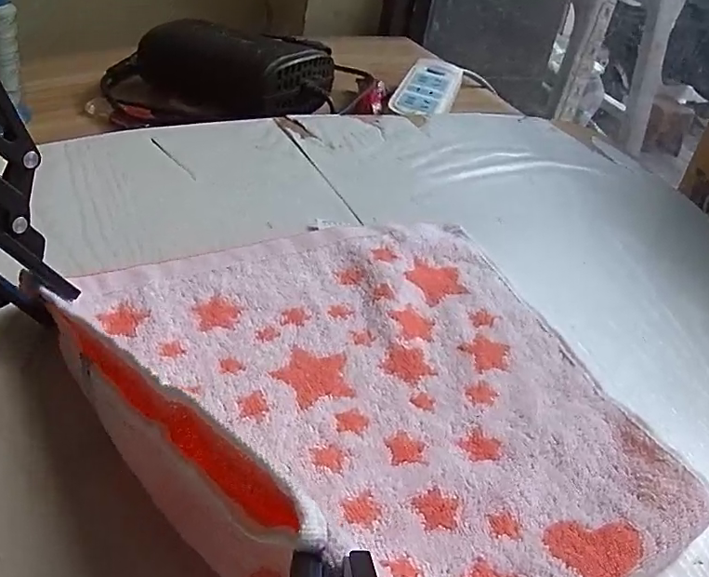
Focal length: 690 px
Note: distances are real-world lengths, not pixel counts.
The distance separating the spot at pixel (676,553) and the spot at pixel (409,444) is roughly 13 cm.
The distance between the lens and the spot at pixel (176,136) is 49 cm.
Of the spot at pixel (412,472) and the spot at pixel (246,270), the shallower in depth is the spot at pixel (412,472).
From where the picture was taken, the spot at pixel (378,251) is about 38 cm away.
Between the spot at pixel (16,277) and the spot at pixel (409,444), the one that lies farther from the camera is the spot at pixel (16,277).
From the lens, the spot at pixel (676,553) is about 26 cm away.
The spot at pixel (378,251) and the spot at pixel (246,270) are 7 cm apart.
